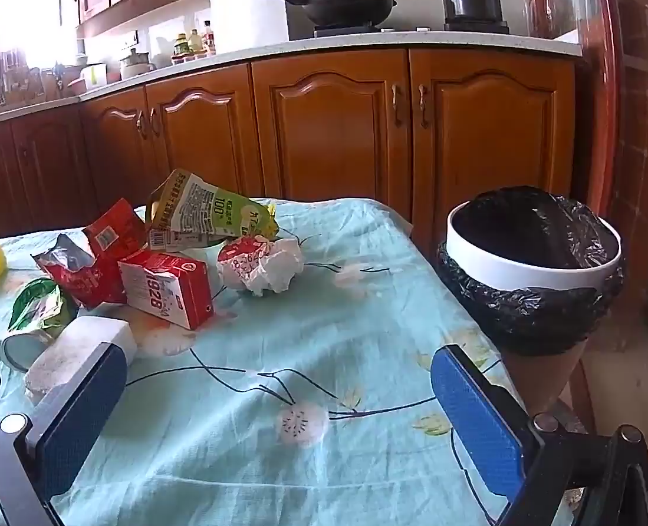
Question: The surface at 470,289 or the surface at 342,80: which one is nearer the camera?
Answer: the surface at 470,289

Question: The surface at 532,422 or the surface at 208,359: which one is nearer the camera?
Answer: the surface at 532,422

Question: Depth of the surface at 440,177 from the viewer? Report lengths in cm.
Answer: approximately 91.2 cm

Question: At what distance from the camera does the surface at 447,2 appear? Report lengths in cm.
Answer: approximately 88.0 cm

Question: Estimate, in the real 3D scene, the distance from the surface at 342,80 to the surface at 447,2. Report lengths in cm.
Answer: approximately 48.4 cm

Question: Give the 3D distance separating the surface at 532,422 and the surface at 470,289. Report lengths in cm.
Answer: approximately 24.7 cm

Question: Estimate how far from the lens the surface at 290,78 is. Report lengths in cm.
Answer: approximately 91.3 cm

